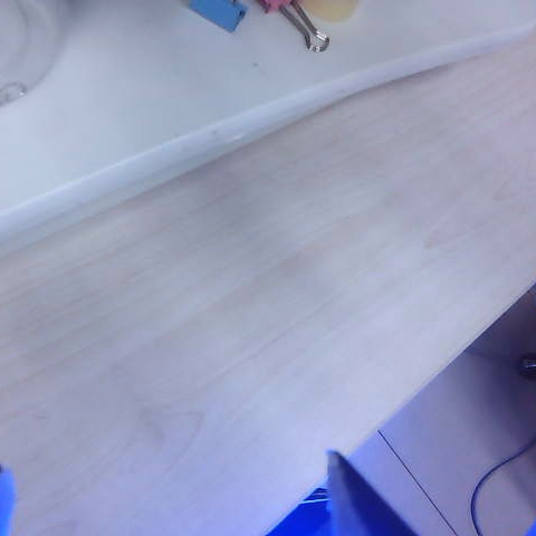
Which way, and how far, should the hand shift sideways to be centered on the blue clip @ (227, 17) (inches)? Right by 0.5 inches
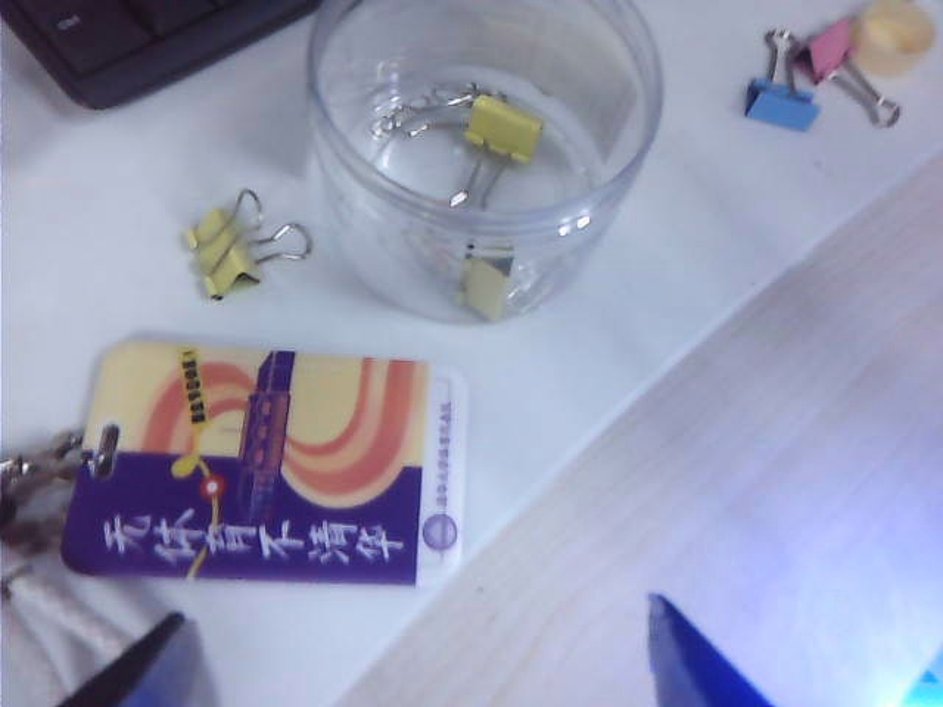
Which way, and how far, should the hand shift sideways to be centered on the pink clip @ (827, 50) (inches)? Right by 5.8 inches
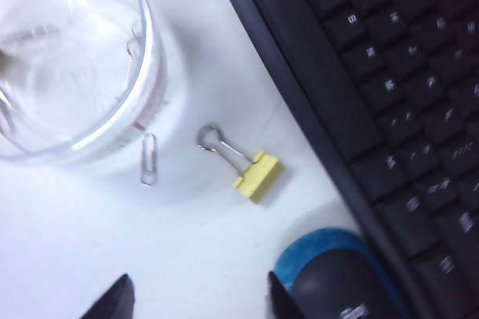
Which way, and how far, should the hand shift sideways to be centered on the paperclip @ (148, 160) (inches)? Left by 1.6 inches
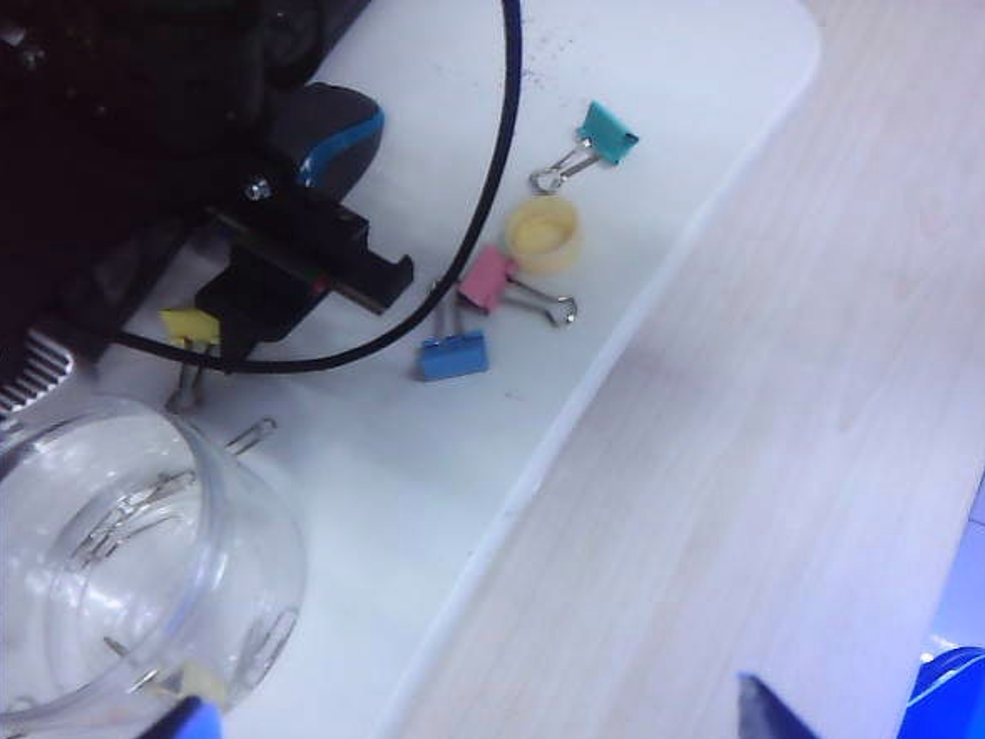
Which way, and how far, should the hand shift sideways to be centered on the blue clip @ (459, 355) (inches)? Left by 1.1 inches
